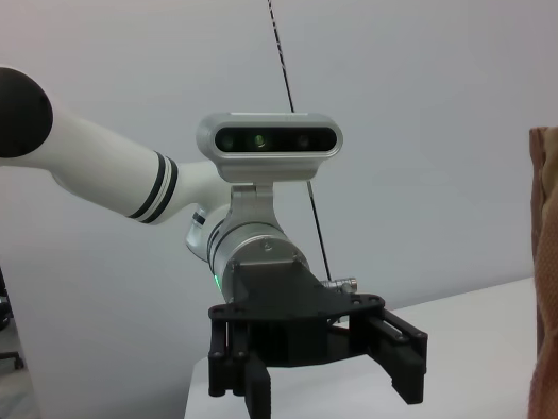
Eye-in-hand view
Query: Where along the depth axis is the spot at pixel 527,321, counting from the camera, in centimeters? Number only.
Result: 72.8
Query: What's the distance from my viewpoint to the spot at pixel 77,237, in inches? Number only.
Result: 32.6
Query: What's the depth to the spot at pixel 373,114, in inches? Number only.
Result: 34.2
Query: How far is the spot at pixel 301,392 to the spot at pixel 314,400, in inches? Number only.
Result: 1.1
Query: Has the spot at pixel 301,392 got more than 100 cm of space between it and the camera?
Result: No
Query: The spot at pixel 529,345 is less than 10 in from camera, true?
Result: No
